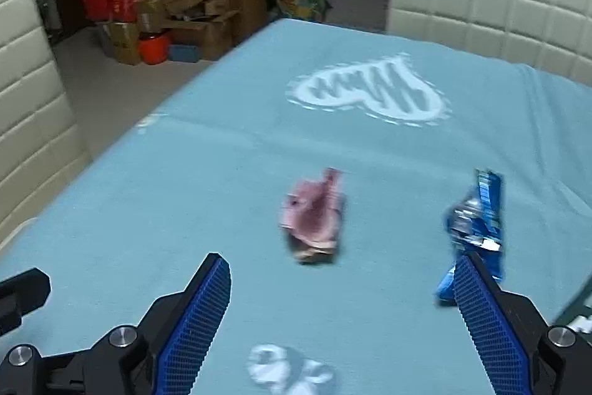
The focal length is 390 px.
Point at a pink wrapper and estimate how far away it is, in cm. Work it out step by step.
Pixel: (312, 216)
Opposite edges: (309, 263), (313, 180)
Apparent size = sqrt((313 - 309)^2 + (263 - 180)^2) = 83 px
Real size: about 5.4 cm
Depth = focal length * real size / apparent size = 390 * 5.4 / 83 = 25.4 cm
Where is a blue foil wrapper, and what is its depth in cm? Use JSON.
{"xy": [474, 231], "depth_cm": 22.9}
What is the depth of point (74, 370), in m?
0.062
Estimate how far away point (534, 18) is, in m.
0.516
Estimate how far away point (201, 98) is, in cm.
38.6
